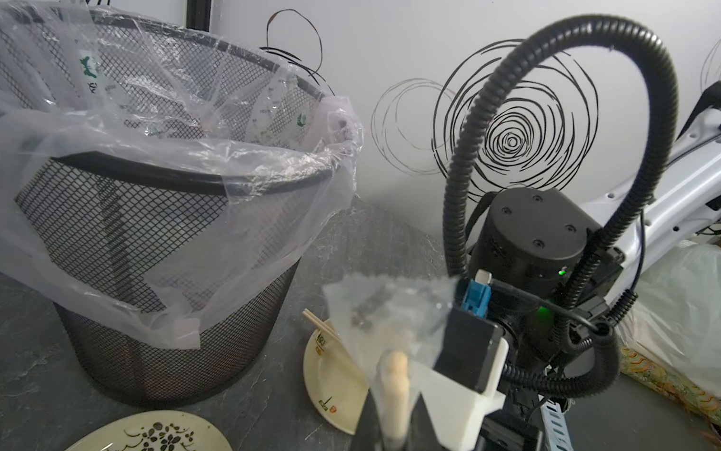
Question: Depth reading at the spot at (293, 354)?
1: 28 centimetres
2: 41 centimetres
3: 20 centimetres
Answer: 2

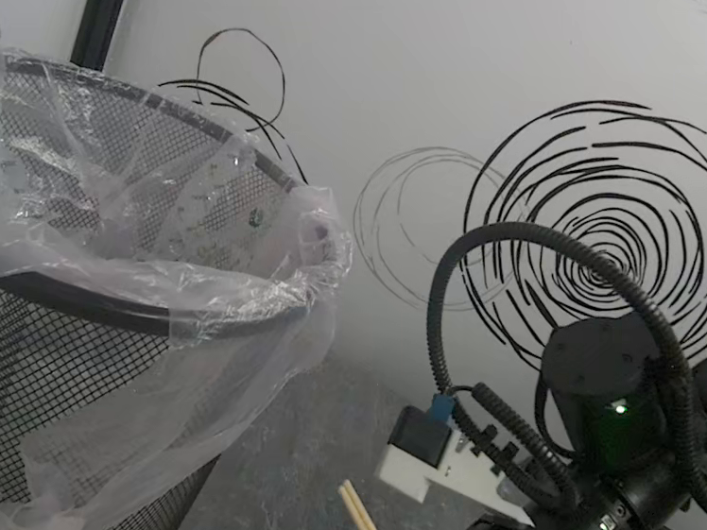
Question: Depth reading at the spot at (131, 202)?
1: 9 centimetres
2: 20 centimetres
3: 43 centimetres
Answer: 3

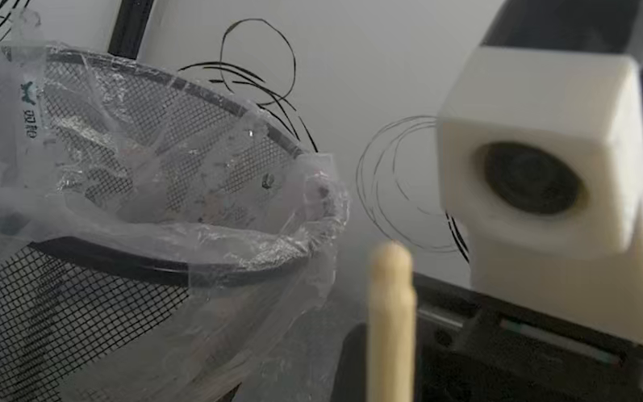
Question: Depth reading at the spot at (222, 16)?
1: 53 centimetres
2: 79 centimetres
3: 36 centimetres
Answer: 2

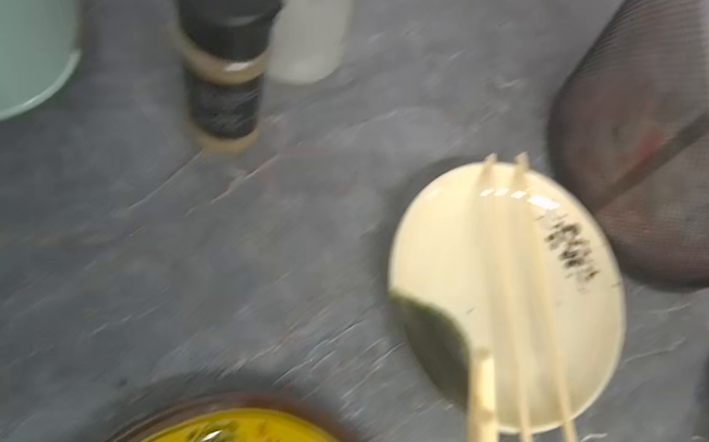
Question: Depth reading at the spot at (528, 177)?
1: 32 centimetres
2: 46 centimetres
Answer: 1

